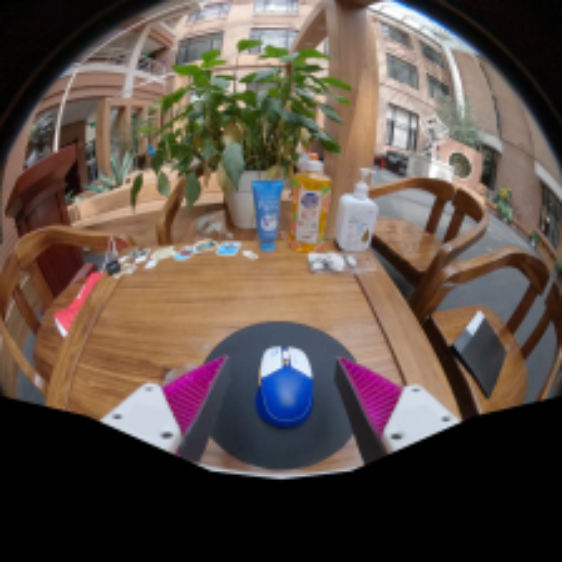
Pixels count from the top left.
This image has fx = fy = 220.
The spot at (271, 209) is 98 mm above the table.
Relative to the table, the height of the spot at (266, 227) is 59 mm.
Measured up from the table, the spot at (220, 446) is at 0 mm.
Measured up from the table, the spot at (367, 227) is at 71 mm.
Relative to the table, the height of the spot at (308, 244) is 22 mm.
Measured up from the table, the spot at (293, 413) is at 32 mm.
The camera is 256 mm above the table.
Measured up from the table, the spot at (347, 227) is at 66 mm.
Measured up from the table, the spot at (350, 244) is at 23 mm.
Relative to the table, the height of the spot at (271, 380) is 43 mm.
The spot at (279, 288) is 0 mm above the table.
